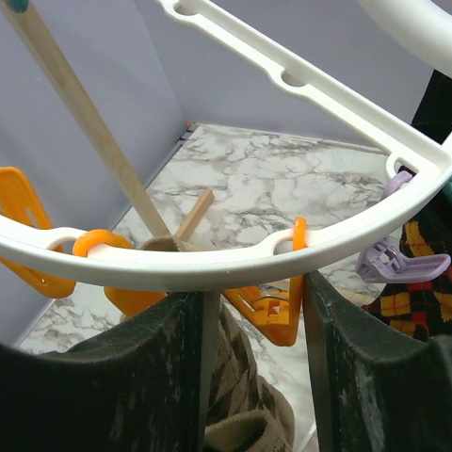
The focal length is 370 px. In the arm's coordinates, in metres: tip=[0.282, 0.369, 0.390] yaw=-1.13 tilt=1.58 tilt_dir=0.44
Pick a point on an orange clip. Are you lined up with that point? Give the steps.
Orange clip: pixel (273, 315)
Spot straight below the gripper: (324, 448)
Gap right in the picture ≈ 0.004 m
Gap up in the picture ≈ -0.013 m (measured in the arm's xy plane; from this camera angle, the point appears above the landing spot)
Picture right, in the arm's axes = (cos(yaw), sin(yaw)) = (cos(-1.13), sin(-1.13)) = (0.427, -0.904)
Picture up, in the arm's axes = (-sin(yaw), cos(yaw)) = (0.904, 0.427)
Move = gap right × picture right + gap up × picture up = 0.004 × (0.427, -0.904) + (-0.013) × (0.904, 0.427) = (-0.010, -0.009) m
New position = tip + move = (0.282, 0.369) + (-0.010, -0.009) = (0.272, 0.360) m
Distance to move = √((-0.010)² + (-0.009)²) = 0.013 m
Lined up (within 0.02 m)? 0.013 < 0.02, so yes
